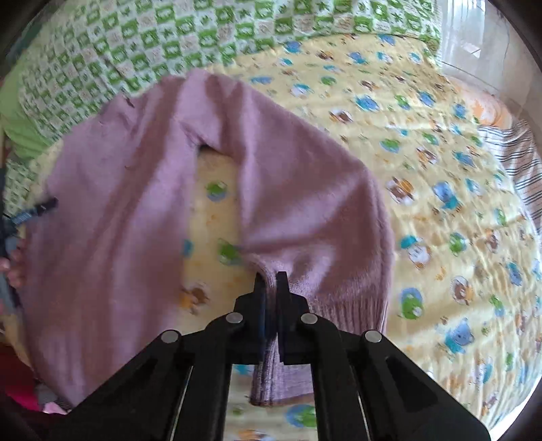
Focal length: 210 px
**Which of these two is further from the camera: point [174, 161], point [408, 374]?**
Looks like point [174, 161].

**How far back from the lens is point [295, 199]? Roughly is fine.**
Looks like 17 cm.

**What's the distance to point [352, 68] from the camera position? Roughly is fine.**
Approximately 27 cm.

